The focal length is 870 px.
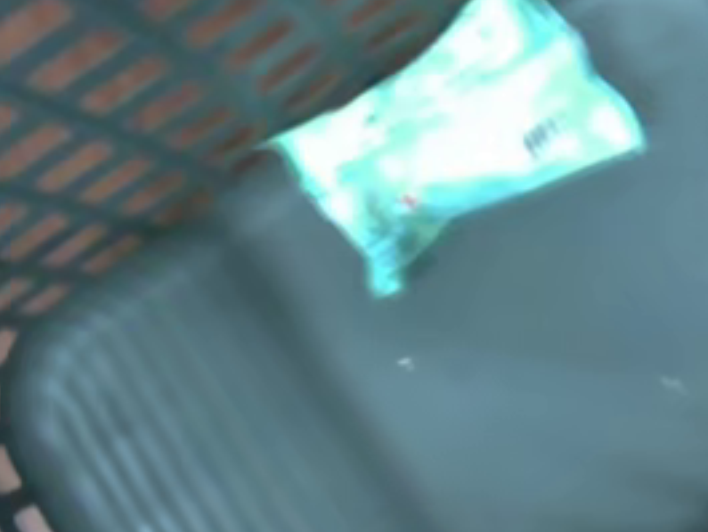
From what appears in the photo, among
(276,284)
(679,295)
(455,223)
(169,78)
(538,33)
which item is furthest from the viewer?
(276,284)

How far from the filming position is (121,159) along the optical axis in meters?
0.31

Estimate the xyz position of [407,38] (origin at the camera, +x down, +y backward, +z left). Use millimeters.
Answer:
(-81, -316, -20)

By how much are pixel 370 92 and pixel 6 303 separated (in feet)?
0.54

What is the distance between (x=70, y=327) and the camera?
0.40 metres

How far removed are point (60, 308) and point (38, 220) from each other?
0.267ft

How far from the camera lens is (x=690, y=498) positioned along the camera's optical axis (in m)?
0.33

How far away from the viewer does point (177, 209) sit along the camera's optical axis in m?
0.36

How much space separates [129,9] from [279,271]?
0.16 metres

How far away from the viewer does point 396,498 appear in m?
0.37

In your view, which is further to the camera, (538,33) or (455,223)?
(455,223)

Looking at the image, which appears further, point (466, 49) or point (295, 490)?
point (295, 490)

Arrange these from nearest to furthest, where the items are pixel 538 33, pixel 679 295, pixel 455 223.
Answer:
pixel 538 33, pixel 679 295, pixel 455 223

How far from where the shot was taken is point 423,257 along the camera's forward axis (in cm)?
36.2

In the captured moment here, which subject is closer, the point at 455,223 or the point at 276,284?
the point at 455,223

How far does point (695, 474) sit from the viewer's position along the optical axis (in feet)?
1.08

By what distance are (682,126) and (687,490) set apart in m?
0.15

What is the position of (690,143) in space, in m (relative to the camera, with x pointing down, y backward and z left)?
(-0.050, -0.336, -0.136)

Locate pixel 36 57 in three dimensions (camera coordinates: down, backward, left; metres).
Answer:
(-0.053, -0.243, 0.079)

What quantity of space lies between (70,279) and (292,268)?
0.09 m

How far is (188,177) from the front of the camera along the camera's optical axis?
1.118ft

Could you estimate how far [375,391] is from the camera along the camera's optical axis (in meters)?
0.37

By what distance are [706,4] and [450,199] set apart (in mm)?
130
